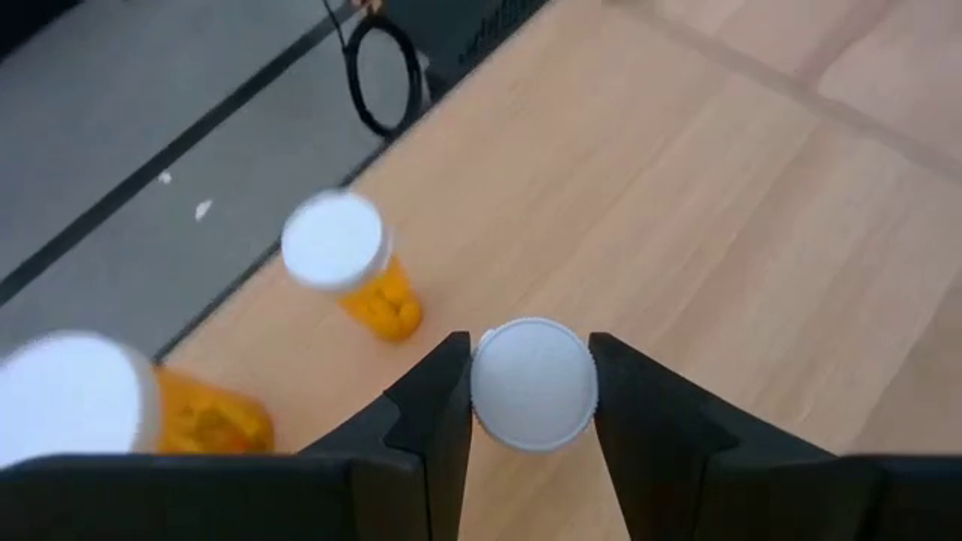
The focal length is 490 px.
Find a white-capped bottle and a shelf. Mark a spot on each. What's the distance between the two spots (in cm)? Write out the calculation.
White-capped bottle: at (532, 382), depth ~ 9.2 cm
Shelf: at (707, 196), depth ~ 18.1 cm
Offset in the image plane ~ 8.9 cm
Depth offset = 18.1 - 9.2 = 8.9 cm
Distance = sqrt(offset in the image plane**2 + depth offset**2) = sqrt(8.9**2 + 8.9**2) = 12.6 cm
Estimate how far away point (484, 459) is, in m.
0.154
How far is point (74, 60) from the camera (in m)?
1.560
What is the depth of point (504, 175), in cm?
19.3
